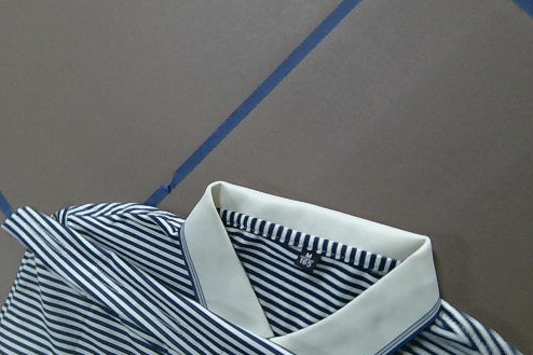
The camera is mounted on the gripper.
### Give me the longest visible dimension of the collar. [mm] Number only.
177

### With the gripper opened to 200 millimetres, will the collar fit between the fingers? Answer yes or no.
Yes

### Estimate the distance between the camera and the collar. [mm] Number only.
314

